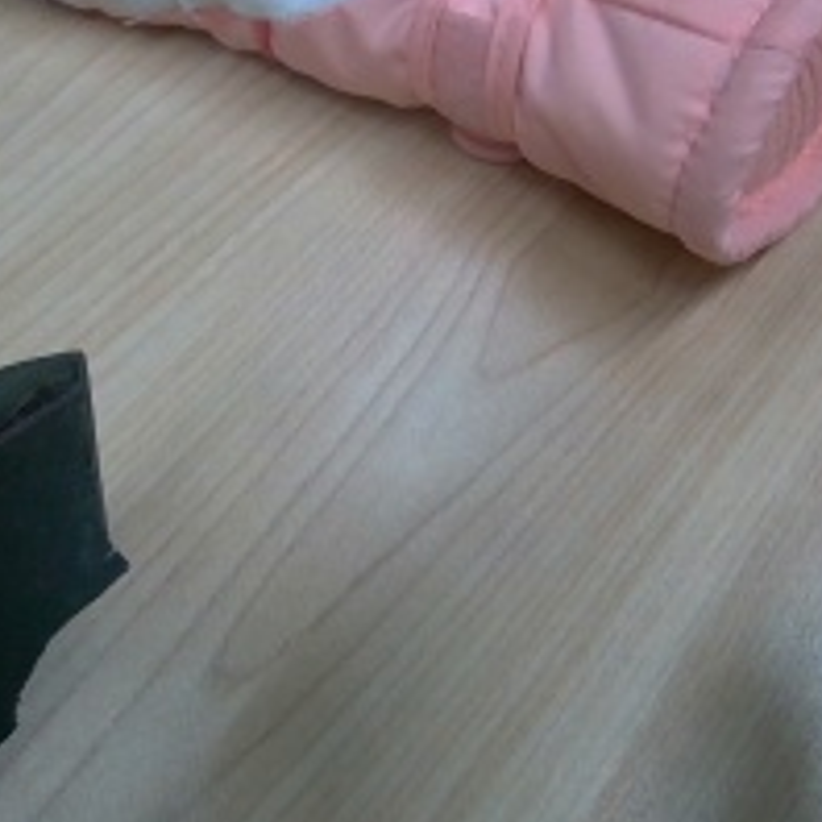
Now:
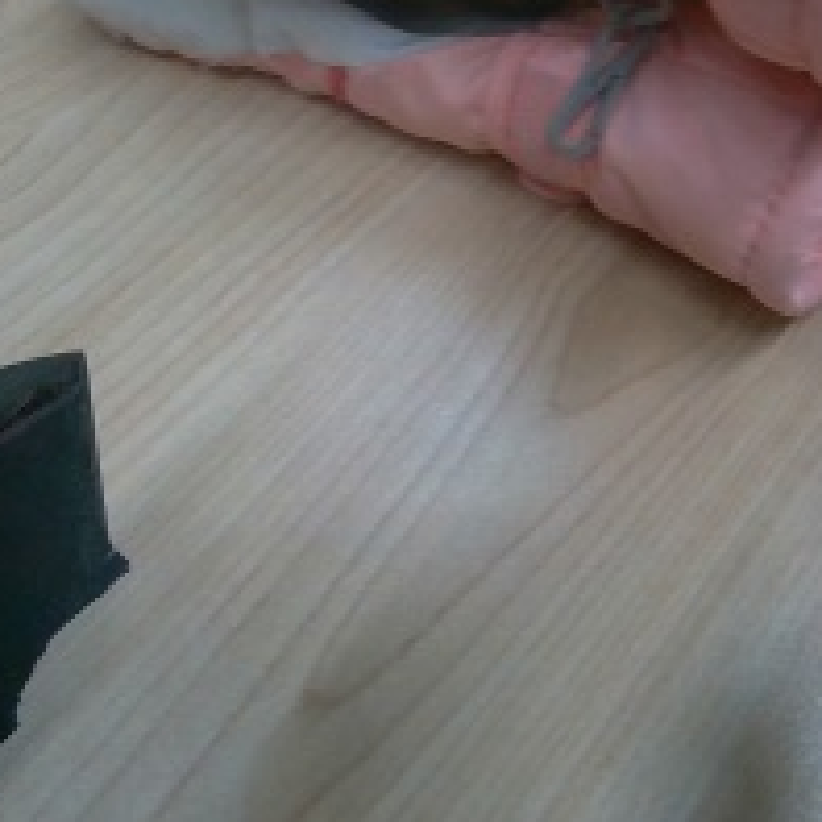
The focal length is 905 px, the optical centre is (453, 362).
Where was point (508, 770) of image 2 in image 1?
[419, 743]
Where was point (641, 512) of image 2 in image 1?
[565, 479]
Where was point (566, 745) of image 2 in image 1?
[480, 717]
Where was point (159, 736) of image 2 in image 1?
[62, 714]
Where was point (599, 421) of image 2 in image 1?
[526, 386]
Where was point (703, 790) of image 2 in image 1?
[618, 762]
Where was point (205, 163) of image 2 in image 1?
[130, 125]
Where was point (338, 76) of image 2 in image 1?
[264, 30]
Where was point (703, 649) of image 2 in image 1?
[623, 618]
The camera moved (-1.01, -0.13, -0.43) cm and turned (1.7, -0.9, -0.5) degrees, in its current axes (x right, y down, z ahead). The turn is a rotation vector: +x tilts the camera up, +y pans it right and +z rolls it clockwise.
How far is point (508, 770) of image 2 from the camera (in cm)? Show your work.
In image 1: (419, 743)
Lens distortion: small
With the camera's turn undone = (419, 743) rotated by (-1.7, 0.9, 0.5) degrees = (429, 775)
Shift in x = 429 - 508 = -79 px
Pixels from centre = 429 - 453 = -24 px
Depth = (focal length * move right - pixels from centre * move ahead) / shift = (905 * (-1.01) - (-24) * (-0.43)) / (-79) = (-914.05 - 10.32) / (-79) = -924.37 / (-79) = 11.7 cm
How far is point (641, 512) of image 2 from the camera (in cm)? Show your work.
In image 1: (565, 479)
Lens distortion: small
With the camera's turn undone = (565, 479) rotated by (-1.7, 0.9, 0.5) degrees = (579, 508)
Shift in x = 579 - 641 = -62 px
Pixels from centre = 579 - 453 = 126 px
Depth = (focal length * move right - pixels from centre * move ahead) / shift = (905 * (-1.01) - 126 * (-0.43)) / (-62) = (-914.05 - (-54.18)) / (-62) = -859.87 / (-62) = 13.9 cm
